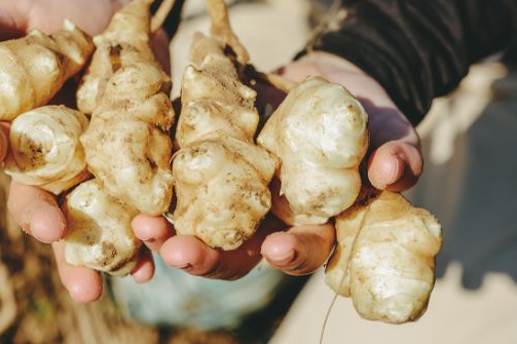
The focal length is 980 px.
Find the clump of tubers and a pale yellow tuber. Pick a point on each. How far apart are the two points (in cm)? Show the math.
Clump of tubers: at (218, 153), depth ~ 44.0 cm
Pale yellow tuber: at (132, 108), depth ~ 46.1 cm
Difference across the image ~ 4.5 cm
Depth difference = 46.1 - 44.0 = 2.1 cm
Total distance = sqrt(difference across the image**2 + depth difference**2) = sqrt(4.5**2 + 2.1**2) = 5.0 cm
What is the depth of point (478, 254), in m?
0.640
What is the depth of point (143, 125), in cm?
45.8
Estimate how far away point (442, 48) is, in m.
0.579
